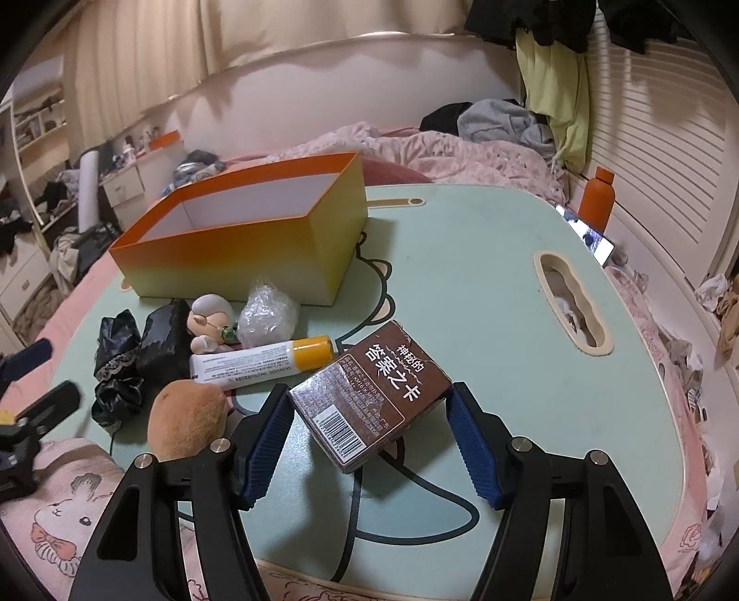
- Give me the range from the camera to the surface at x=433, y=431.
- around 0.124 metres
- Which is further into the scene, the surface at x=366, y=292 or the surface at x=538, y=144?
- the surface at x=538, y=144
- Say whether the figurine is located less than 0.4 metres from the camera that shot this.
- yes
- Camera-wise, the surface at x=443, y=164 or the mint-green table at pixel x=485, y=324, which is closer?
- the mint-green table at pixel x=485, y=324
- Need the closer of the brown card box and the surface at x=289, y=437 to the camera.
- the brown card box
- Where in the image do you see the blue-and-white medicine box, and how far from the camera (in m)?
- This image doesn't seem to have a blue-and-white medicine box in it.
